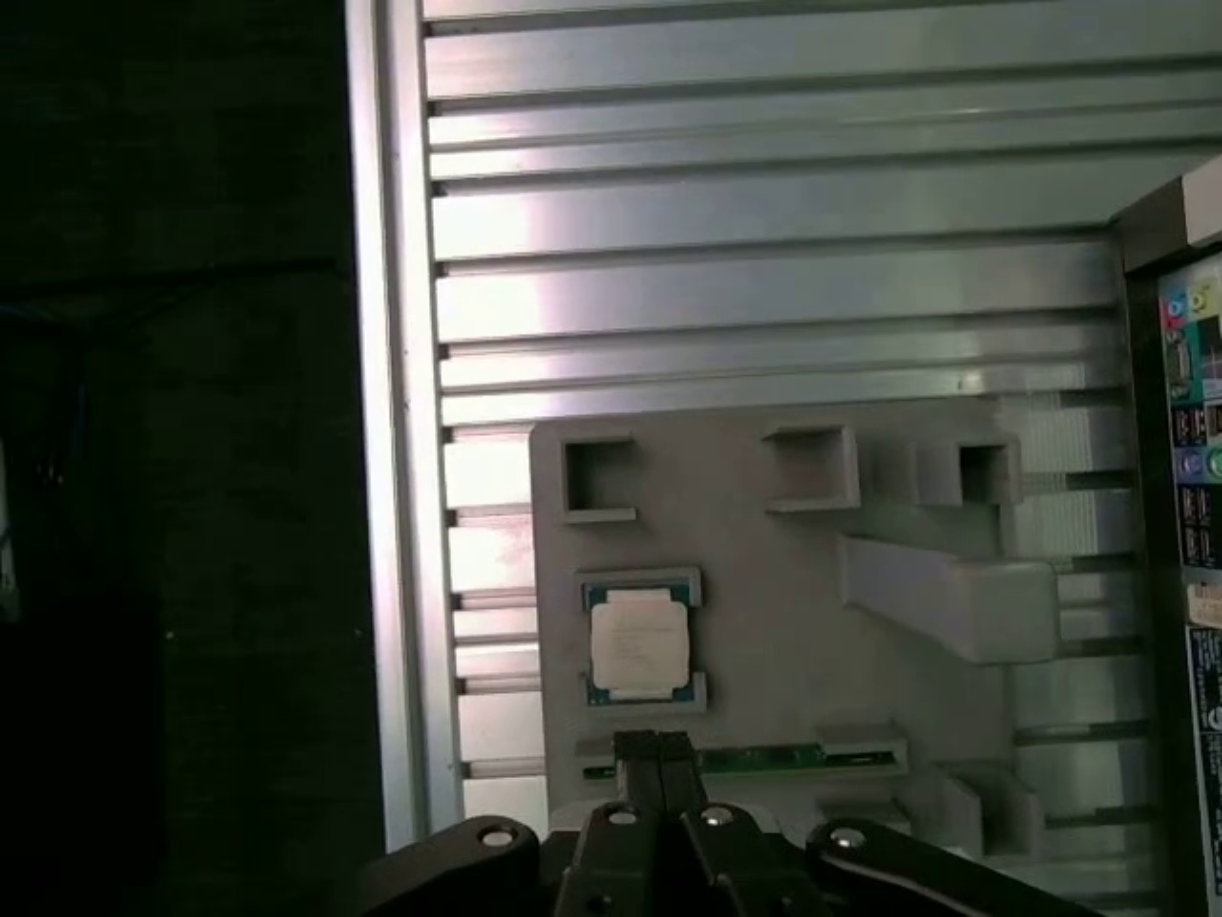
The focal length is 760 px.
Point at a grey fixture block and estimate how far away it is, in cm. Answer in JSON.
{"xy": [990, 610], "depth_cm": 21.3}
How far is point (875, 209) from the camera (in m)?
0.363
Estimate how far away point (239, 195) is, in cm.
121.9
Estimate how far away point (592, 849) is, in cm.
10.0
